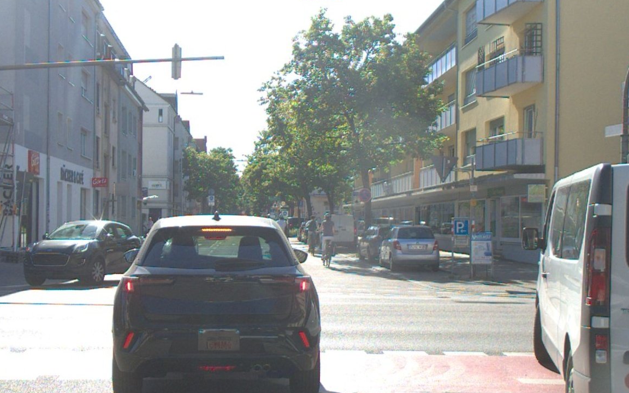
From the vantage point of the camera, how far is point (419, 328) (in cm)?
1243

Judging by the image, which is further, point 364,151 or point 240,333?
point 364,151

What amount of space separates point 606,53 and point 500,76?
12.2ft

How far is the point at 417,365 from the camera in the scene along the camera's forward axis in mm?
9430

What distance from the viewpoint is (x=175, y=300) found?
7.00 metres

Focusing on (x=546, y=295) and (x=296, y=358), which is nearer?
(x=296, y=358)

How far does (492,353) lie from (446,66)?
123 ft

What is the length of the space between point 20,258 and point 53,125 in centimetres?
881

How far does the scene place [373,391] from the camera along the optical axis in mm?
8053

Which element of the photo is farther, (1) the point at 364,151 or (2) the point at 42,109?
(1) the point at 364,151

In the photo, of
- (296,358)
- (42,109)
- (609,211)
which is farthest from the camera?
(42,109)

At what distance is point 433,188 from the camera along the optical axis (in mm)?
51574

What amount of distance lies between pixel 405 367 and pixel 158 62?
1583 cm

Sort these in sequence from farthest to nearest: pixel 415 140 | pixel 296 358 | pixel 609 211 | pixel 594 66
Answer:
1. pixel 415 140
2. pixel 594 66
3. pixel 296 358
4. pixel 609 211

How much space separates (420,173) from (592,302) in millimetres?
49726

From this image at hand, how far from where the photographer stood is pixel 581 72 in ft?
104

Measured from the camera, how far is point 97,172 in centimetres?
4802

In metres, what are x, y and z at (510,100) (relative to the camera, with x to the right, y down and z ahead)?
(7.77, -3.62, 35.87)

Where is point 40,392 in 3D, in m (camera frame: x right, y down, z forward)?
(-2.46, 1.68, 7.73)

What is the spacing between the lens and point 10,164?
29.9 m

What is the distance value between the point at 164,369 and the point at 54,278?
1435cm

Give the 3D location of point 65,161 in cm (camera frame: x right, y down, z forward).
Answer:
(-1104, -148, 3845)

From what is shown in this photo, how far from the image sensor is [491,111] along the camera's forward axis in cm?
3844
